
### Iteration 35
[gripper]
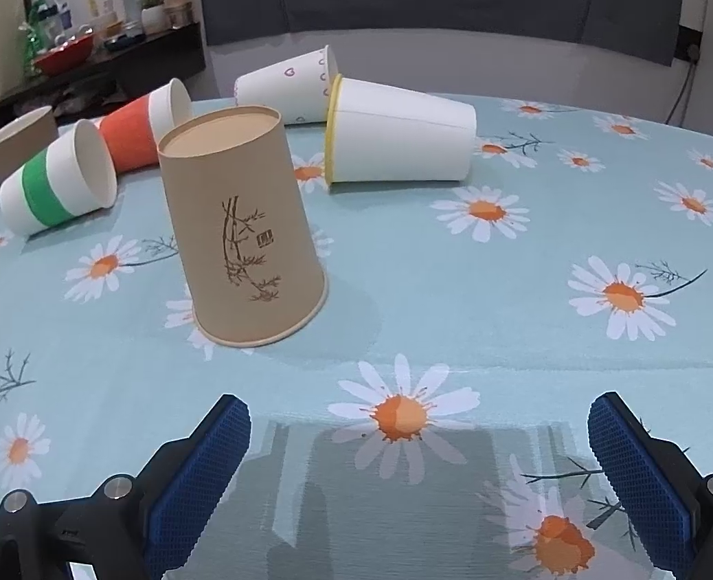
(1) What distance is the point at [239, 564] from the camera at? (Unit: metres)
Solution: around 0.115m
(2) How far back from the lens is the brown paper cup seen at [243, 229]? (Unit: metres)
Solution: around 0.155m

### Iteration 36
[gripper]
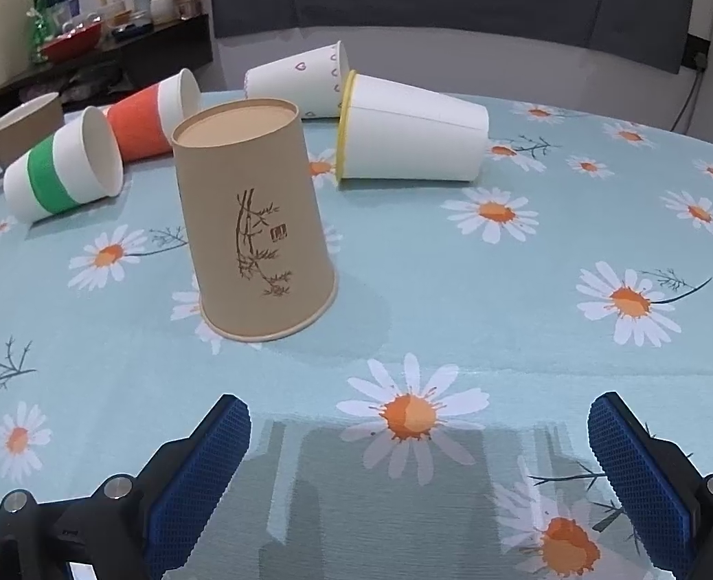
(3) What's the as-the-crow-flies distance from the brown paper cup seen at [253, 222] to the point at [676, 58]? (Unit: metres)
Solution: around 1.086m
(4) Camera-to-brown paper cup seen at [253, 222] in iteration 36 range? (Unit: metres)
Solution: around 0.152m
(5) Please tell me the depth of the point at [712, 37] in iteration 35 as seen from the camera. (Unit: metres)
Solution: around 0.575m
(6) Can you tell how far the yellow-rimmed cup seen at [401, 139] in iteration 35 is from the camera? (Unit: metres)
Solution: around 0.245m
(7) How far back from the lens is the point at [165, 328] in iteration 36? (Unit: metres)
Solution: around 0.192m
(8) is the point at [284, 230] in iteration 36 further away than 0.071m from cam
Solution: yep
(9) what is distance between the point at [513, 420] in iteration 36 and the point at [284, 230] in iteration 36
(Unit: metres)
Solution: around 0.114m
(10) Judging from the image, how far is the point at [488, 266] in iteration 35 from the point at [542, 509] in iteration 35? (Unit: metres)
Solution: around 0.130m
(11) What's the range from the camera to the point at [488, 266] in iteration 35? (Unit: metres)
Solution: around 0.214m
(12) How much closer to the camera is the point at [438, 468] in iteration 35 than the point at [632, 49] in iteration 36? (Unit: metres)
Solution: 0.572m
